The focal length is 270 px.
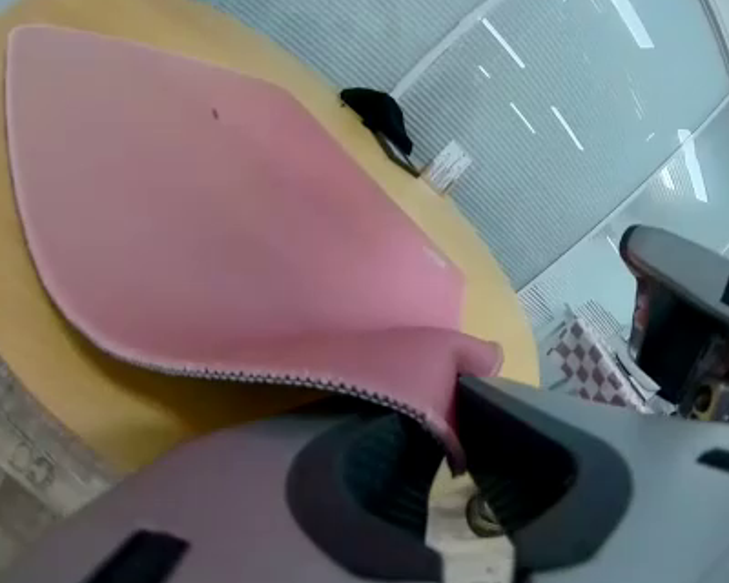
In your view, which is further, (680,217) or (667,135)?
(680,217)

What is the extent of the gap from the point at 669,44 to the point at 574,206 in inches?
34.98

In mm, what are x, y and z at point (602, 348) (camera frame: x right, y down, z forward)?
(1083, 320, 984)

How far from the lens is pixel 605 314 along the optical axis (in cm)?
132.6

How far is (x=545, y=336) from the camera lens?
1.439 metres

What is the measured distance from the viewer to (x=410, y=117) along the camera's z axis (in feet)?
2.791

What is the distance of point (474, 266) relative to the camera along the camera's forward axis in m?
0.502

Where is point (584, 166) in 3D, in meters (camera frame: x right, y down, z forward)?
(0.902, -0.516, 0.827)

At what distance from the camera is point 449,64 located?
0.710m

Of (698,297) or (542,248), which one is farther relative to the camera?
(542,248)

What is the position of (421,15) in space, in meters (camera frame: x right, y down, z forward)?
(0.126, -0.899, 0.623)

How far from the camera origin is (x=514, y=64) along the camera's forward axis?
25.83 inches

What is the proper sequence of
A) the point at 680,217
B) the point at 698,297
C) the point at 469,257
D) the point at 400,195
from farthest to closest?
1. the point at 680,217
2. the point at 469,257
3. the point at 400,195
4. the point at 698,297

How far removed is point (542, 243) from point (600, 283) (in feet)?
1.773

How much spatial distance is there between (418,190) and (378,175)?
0.570 ft

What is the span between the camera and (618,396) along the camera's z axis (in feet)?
2.697

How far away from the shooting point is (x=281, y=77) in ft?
1.369

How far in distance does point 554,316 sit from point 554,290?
0.216 meters

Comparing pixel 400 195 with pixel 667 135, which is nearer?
pixel 400 195

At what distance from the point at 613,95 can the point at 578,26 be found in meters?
0.320

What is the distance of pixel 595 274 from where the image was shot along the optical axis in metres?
1.151

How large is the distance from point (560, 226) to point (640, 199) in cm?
47.6

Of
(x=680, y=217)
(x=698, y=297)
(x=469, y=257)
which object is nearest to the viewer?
(x=698, y=297)
